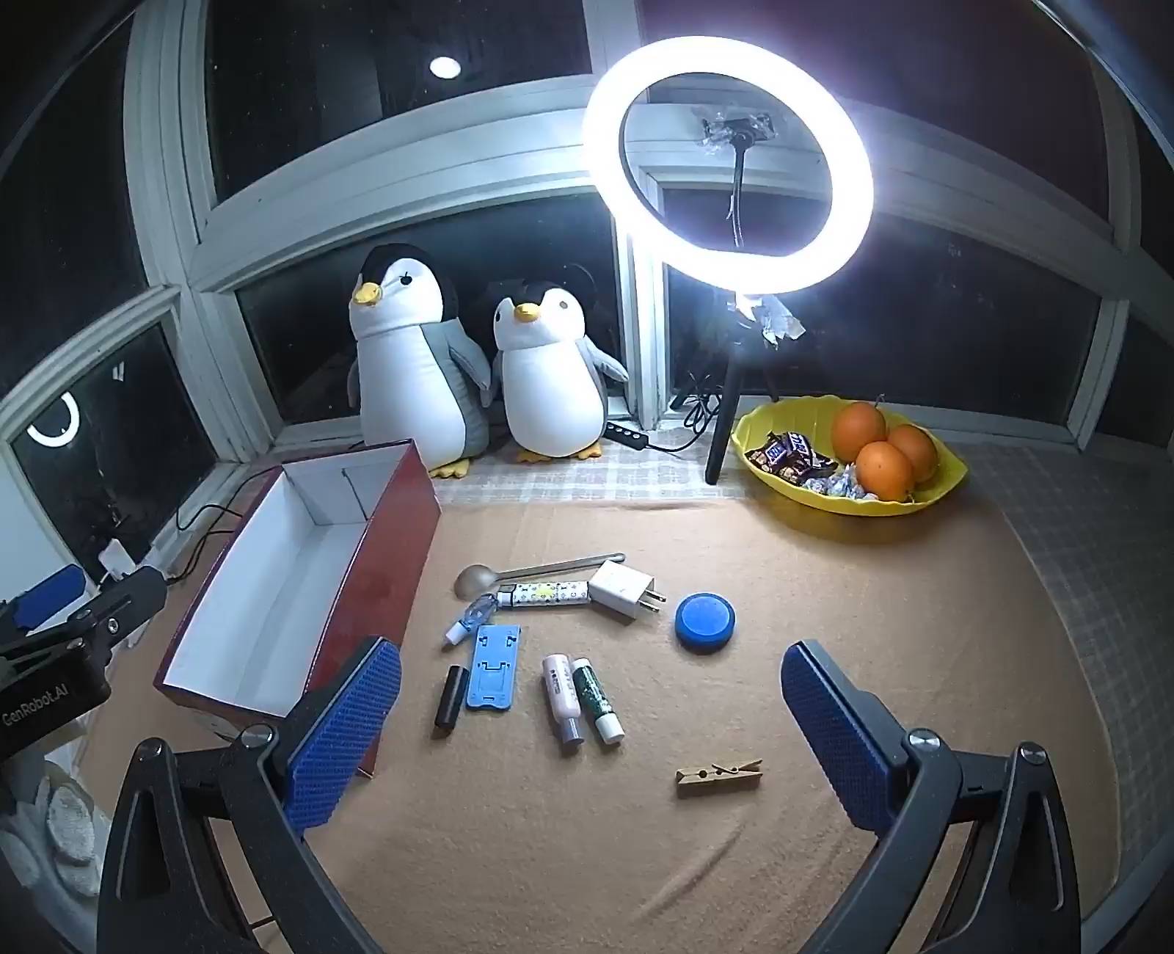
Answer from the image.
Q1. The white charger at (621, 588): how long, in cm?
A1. 6.2

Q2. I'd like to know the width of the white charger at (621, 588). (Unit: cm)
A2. 3.8

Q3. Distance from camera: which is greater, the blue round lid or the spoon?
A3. spoon

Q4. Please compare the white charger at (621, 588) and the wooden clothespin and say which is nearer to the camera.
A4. wooden clothespin

